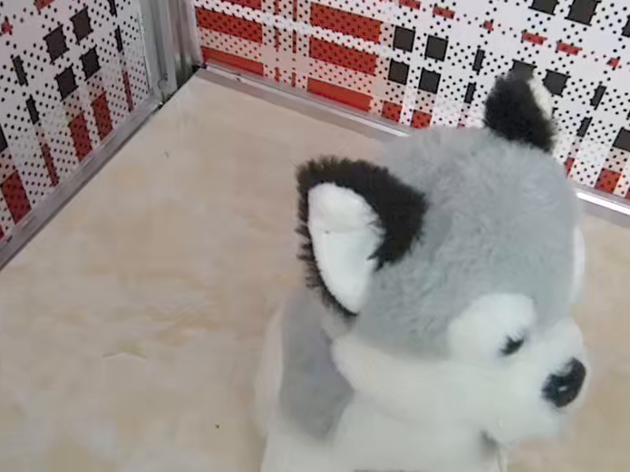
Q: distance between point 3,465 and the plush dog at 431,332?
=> About 27.7 centimetres
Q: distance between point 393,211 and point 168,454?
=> About 23.9 centimetres
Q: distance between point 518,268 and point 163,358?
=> About 27.2 centimetres
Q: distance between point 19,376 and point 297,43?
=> About 35.9 centimetres
